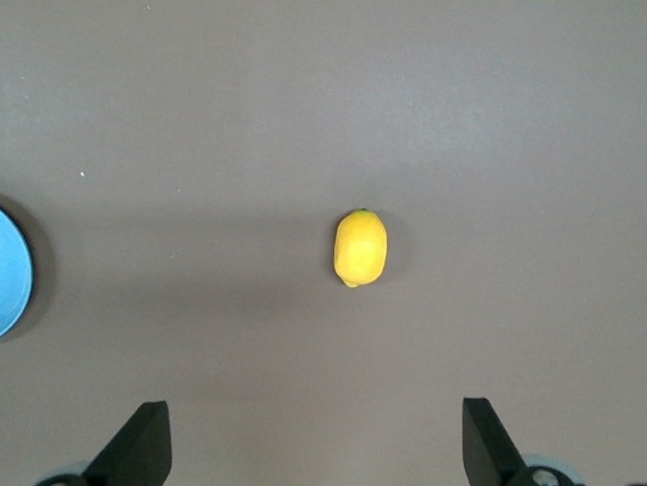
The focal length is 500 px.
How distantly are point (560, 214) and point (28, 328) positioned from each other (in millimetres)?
677

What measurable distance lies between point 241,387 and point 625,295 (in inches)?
19.58

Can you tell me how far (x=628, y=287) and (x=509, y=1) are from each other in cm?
37.4

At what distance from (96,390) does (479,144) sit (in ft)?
1.877

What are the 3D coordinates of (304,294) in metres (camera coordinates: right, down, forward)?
(-0.023, 0.063, 0.618)

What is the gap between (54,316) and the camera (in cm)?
64.1

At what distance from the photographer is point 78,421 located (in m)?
0.666

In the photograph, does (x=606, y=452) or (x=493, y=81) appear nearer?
(x=493, y=81)

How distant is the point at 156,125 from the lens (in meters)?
0.590

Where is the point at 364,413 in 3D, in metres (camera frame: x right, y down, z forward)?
(0.053, 0.220, 0.643)

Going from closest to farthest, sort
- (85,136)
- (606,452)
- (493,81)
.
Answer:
(493,81) → (85,136) → (606,452)

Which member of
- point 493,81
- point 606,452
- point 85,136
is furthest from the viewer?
point 606,452

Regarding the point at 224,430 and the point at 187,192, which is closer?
the point at 187,192

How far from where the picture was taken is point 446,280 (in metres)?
0.606

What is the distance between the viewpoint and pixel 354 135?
580mm

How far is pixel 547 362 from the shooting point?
2.025 ft

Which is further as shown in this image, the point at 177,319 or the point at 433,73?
the point at 177,319

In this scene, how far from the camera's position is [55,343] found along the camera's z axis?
2.124 feet

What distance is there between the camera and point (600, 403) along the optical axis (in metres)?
0.624

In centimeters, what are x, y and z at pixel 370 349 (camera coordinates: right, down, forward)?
(6.0, 13.4, 62.7)

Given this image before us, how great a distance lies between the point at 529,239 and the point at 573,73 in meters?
0.199

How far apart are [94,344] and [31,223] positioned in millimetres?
168

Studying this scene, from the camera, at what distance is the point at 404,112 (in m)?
0.571
